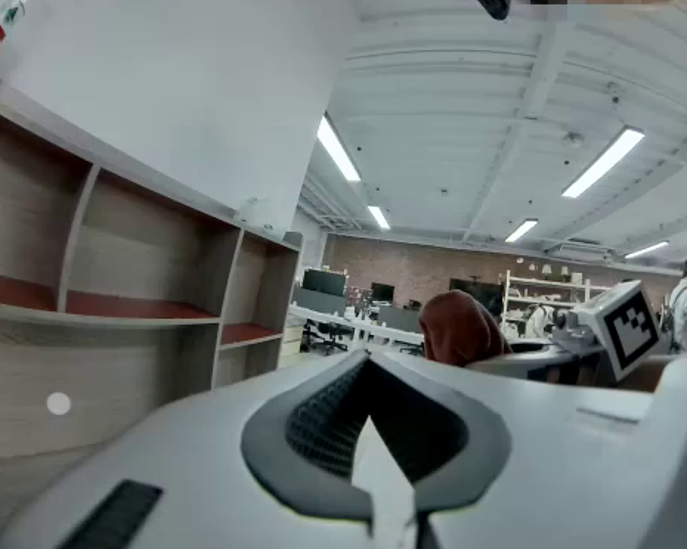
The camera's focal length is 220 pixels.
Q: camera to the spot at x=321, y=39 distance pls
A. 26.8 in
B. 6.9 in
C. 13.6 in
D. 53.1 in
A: A
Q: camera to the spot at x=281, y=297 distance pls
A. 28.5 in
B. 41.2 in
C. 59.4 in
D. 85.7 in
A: A
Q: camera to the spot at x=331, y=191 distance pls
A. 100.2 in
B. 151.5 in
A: B
